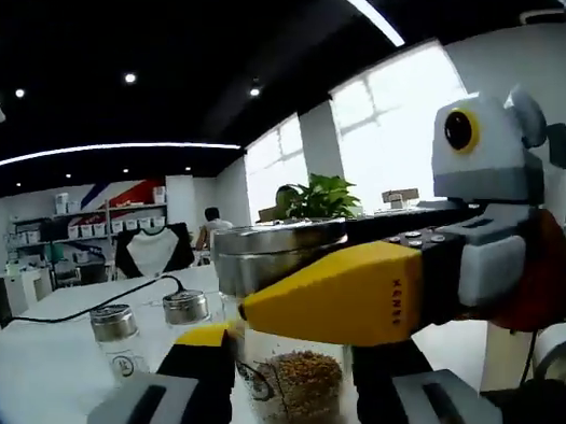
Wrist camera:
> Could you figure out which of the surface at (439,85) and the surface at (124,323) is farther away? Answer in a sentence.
The surface at (439,85) is farther.
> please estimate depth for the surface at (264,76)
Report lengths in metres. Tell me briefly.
Somewhere near 2.63 m.
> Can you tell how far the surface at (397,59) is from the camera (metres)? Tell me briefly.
2.02 m.
